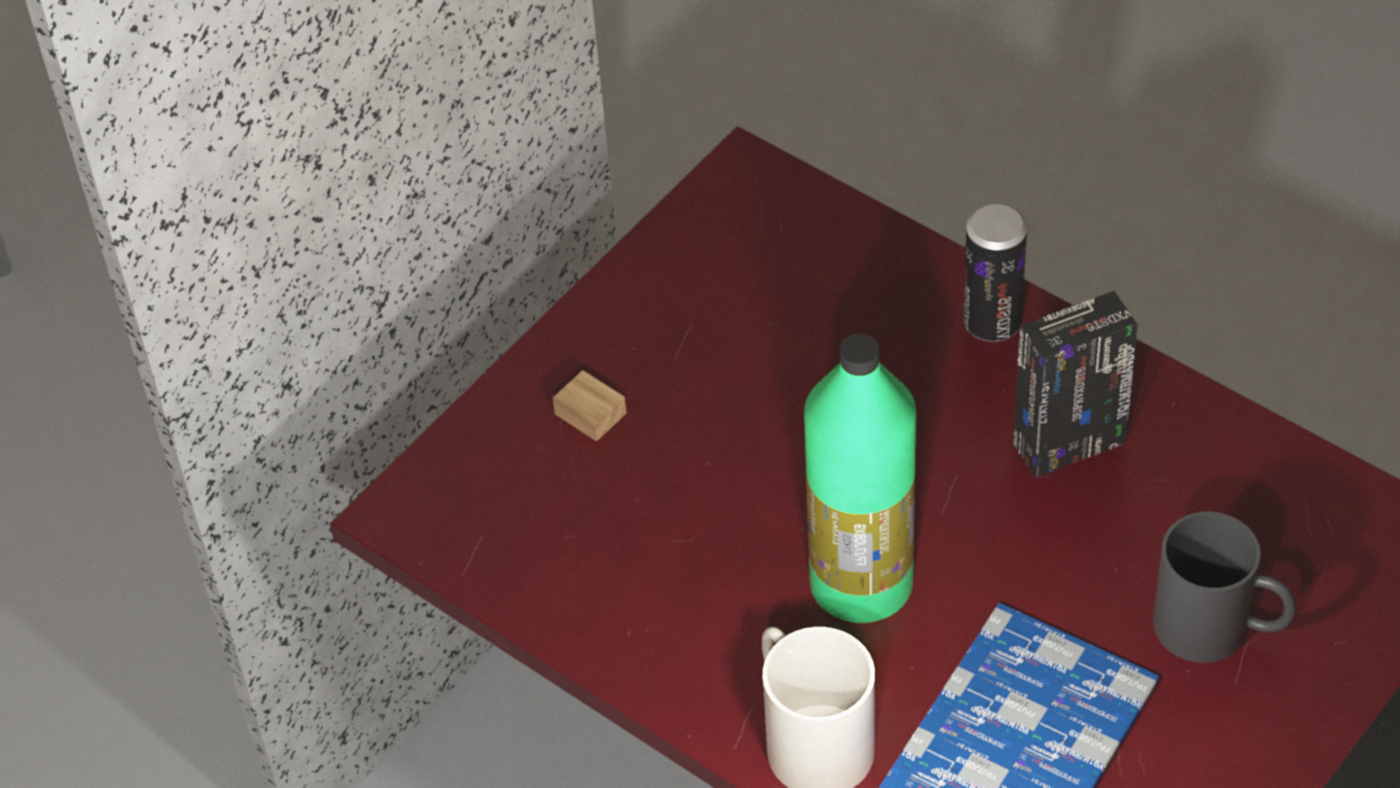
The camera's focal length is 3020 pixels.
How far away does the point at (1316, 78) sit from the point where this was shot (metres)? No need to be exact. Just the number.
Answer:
3.9
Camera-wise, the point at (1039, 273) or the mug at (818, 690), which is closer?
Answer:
mug at (818, 690)
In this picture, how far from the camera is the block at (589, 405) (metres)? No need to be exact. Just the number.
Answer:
2.7
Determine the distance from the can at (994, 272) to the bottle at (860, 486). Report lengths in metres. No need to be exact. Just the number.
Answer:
0.3
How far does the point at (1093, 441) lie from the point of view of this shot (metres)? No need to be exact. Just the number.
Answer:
2.6
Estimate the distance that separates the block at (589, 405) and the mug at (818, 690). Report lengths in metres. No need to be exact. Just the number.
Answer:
0.4
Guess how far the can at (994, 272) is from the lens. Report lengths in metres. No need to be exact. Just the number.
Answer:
2.6
